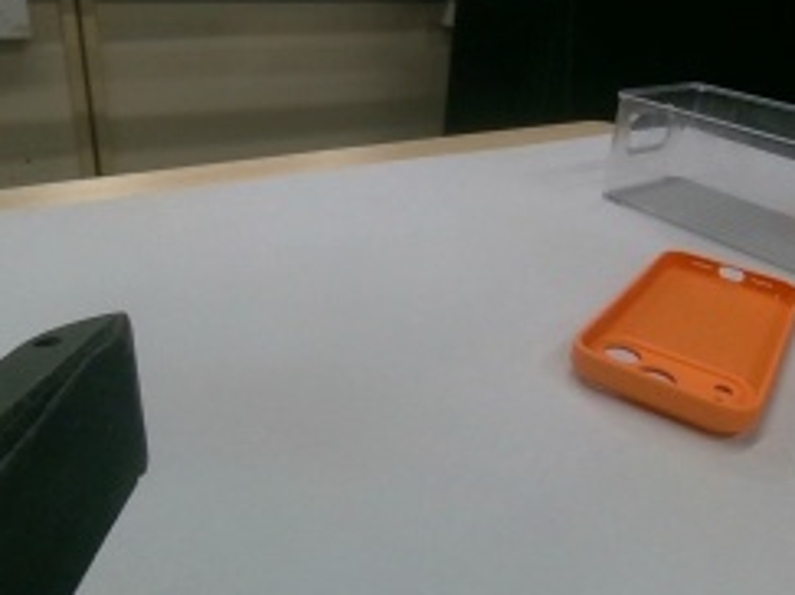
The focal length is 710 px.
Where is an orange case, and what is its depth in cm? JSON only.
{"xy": [682, 348], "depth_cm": 32.2}
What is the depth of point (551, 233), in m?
0.44
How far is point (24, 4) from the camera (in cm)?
126.2
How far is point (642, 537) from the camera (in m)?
0.22
